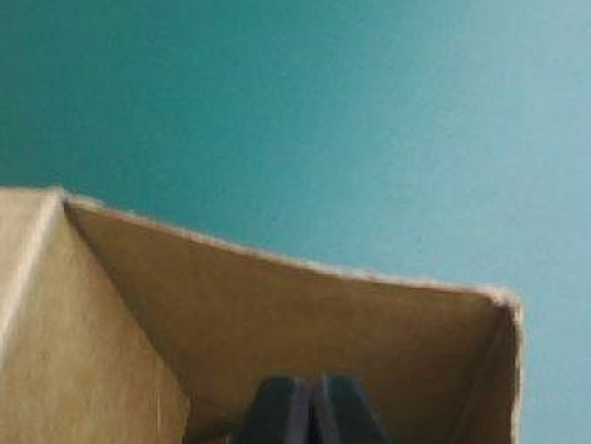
> What's the straight distance from point (x=463, y=189) over to point (x=278, y=39) in mm? Digits only.
116
> Looking at this photo, what's the depth of point (x=463, y=189) in mm? Digits only.
383
> Please tell me the depth of point (x=278, y=39) as seen from the camera. (in mm) Digits only.
414
> Say the depth of point (x=215, y=155). (in mm) Digits only.
393
> How far from the camera would you say point (x=240, y=94) is in mm? Digits only.
404
> Tell me how far into the scene point (x=536, y=144) sits, measured from the camera. (in mm) Digits only.
390
